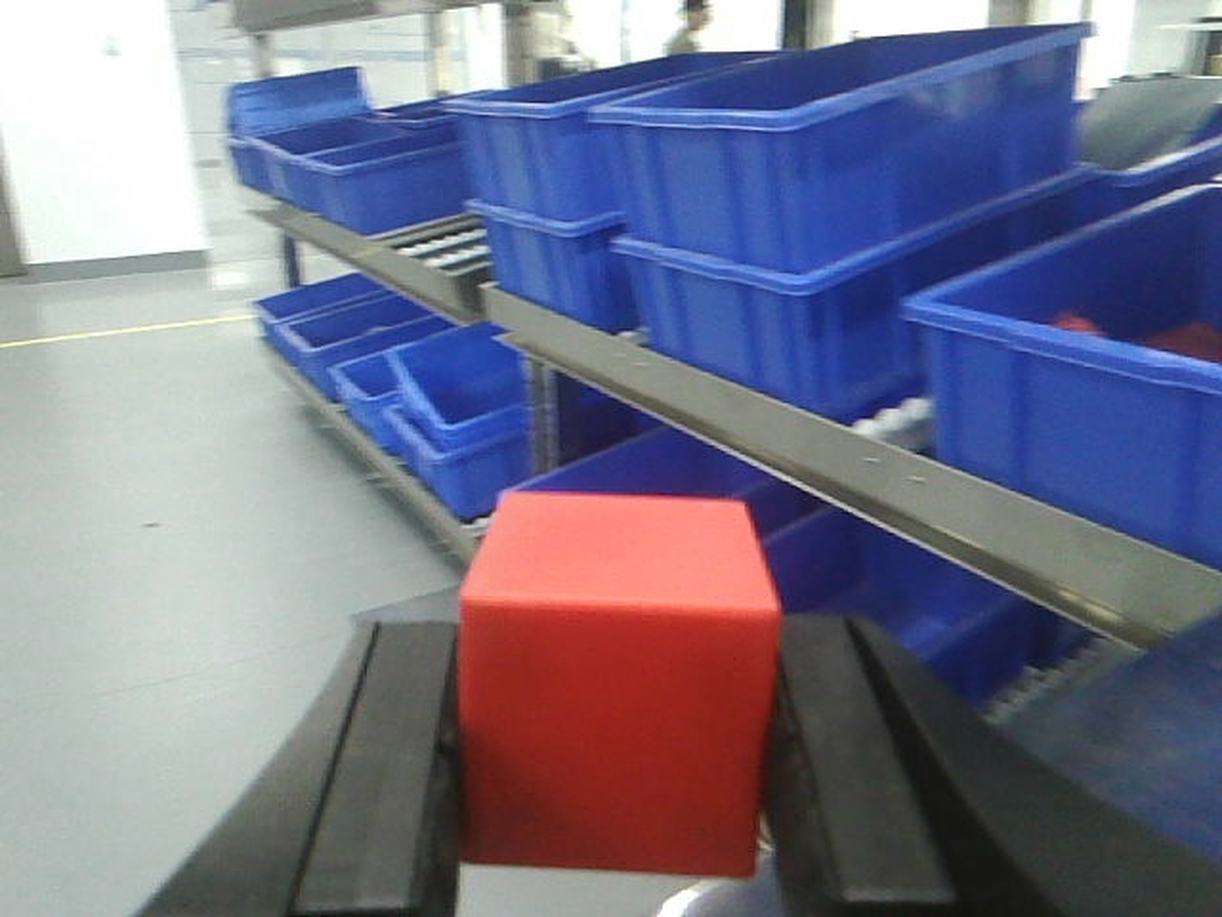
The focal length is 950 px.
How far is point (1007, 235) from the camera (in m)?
1.095
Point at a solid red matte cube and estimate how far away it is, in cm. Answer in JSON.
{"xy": [621, 616], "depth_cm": 9.9}
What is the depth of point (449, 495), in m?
2.285
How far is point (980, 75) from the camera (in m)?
0.991
